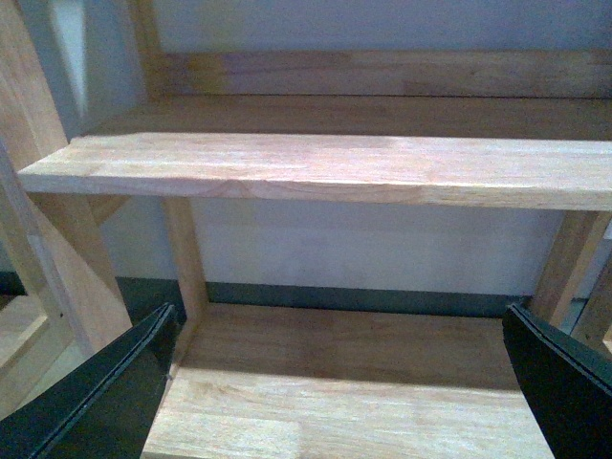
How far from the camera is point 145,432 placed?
8.5 cm

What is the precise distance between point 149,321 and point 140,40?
1.656 feet

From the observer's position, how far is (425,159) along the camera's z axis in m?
0.306

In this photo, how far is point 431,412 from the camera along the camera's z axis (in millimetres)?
547

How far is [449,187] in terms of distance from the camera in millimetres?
265

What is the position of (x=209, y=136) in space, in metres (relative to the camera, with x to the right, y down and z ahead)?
(-0.093, -0.094, 0.367)

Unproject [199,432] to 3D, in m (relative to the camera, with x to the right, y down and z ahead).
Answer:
(-0.149, 0.278, 0.529)

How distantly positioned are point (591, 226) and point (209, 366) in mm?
610

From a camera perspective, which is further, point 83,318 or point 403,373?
point 403,373

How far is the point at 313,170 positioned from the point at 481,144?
0.526 ft

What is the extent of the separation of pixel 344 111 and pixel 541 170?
221mm

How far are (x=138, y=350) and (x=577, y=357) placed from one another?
90 mm

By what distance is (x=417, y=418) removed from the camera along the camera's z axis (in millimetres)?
540

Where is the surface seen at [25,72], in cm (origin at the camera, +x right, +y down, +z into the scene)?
(-22.3, -12.8, 29.9)

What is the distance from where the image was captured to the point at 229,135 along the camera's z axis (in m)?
0.369

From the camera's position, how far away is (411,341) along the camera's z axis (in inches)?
25.92

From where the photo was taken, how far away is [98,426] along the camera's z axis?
0.223 ft

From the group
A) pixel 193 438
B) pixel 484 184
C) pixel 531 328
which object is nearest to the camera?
pixel 531 328

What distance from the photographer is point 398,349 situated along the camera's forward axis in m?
0.645

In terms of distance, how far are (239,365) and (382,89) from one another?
0.474 m

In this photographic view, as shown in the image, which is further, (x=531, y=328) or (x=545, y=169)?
(x=545, y=169)

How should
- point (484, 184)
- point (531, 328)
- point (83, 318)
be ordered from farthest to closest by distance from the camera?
point (83, 318) > point (484, 184) > point (531, 328)
